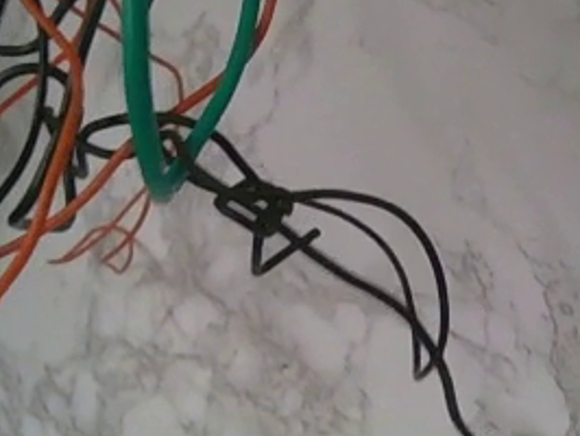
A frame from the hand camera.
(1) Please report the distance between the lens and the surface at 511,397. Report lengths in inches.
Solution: The distance from the camera to the surface at 511,397 is 10.9 inches.
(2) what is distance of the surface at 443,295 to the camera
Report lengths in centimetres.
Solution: The depth of the surface at 443,295 is 30.6 centimetres.
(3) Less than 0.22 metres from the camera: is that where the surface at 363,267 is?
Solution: No.
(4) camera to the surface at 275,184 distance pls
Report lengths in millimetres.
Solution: The distance between the lens and the surface at 275,184 is 366 millimetres.
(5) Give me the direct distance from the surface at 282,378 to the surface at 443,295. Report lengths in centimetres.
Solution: The distance of the surface at 282,378 from the surface at 443,295 is about 6.5 centimetres.
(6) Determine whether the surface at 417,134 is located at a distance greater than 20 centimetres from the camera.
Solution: Yes.
